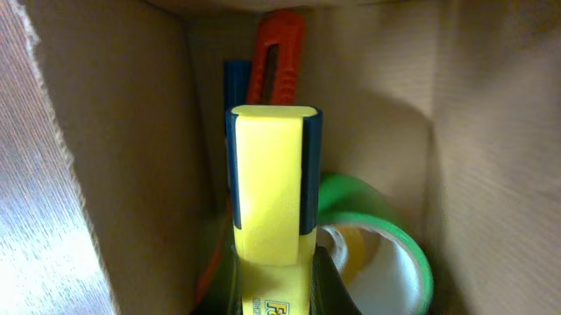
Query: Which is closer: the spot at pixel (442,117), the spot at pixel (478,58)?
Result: spot at pixel (478,58)
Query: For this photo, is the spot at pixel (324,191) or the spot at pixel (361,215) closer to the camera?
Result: spot at pixel (361,215)
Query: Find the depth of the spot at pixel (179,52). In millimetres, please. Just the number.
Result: 135
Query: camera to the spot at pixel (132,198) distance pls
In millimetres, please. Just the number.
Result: 89
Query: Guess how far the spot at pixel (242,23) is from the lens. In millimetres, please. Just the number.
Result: 144
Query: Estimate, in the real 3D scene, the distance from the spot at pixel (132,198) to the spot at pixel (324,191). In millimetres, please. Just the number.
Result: 91
